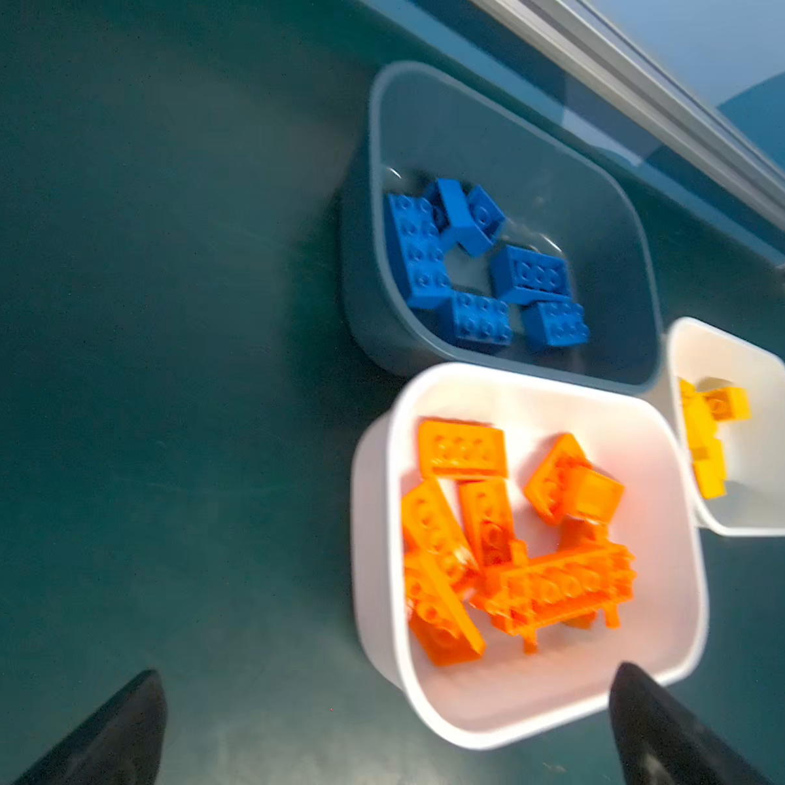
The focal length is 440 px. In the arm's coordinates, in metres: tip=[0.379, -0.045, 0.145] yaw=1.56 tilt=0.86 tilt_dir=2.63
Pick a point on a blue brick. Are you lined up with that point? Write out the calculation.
Blue brick: pixel (529, 276)
Going straight down, the gripper lands at: (242, 617)
Error right in the picture ≈ 0.181 m
Error up in the picture ≈ 0.208 m
Picture right, in the arm's axes = (cos(yaw), sin(yaw)) = (cos(1.56), sin(1.56)) = (0.011, 1.000)
Picture up, in the arm's axes = (-sin(yaw), cos(yaw)) = (-1.000, 0.011)
Move = error right * picture right + error up * picture up = 0.181 * (0.011, 1.000) + 0.208 * (-1.000, 0.011) = (-0.206, 0.183) m
Goal = tip + move = (0.379, -0.045) + (-0.206, 0.183) = (0.173, 0.138) m
Distance to move = sqrt((-0.206)^2 + 0.183^2) = 0.276 m
Lined up (within 0.02 m)? 0.276 >= 0.02, so no
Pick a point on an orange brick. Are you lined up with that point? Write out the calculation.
Orange brick: pixel (459, 448)
Going straight down, the gripper lands at: (242, 617)
Error right in the picture ≈ 0.121 m
Error up in the picture ≈ 0.084 m
Picture right, in the arm's axes = (cos(yaw), sin(yaw)) = (cos(1.56), sin(1.56)) = (0.011, 1.000)
Picture up, in the arm's axes = (-sin(yaw), cos(yaw)) = (-1.000, 0.011)
Move = error right * picture right + error up * picture up = 0.121 * (0.011, 1.000) + 0.084 * (-1.000, 0.011) = (-0.083, 0.122) m
Goal = tip + move = (0.379, -0.045) + (-0.083, 0.122) = (0.296, 0.077) m
Distance to move = sqrt((-0.083)^2 + 0.122^2) = 0.148 m
Lined up (within 0.02 m)? 0.148 >= 0.02, so no
